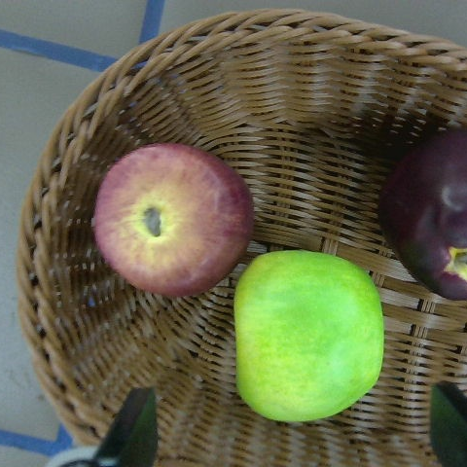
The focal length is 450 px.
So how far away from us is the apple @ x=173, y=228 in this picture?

Approximately 7.6 in.

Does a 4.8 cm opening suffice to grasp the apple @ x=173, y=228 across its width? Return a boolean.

False

